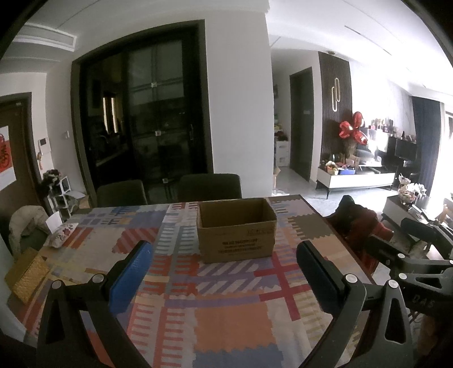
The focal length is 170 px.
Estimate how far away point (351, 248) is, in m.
0.58
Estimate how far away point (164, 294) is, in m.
0.41
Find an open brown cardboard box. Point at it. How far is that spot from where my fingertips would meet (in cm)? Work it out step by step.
Where the fingertips would meet: pixel (224, 237), depth ≈ 13.1 cm
Open brown cardboard box: pixel (236, 229), depth ≈ 47.1 cm
Ahead = object depth − fingertip depth = 47.1 − 13.1 = 34.0 cm
Right of the fingertips ≈ 3.4 cm
Down from the fingertips ≈ 6.7 cm
Distance = √(ahead² + right² + down²) = √(34.0² + 3.4² + 6.7²) = 34.8 cm
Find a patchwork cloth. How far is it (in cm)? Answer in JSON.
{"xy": [226, 311], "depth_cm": 36.8}
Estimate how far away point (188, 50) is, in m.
1.22
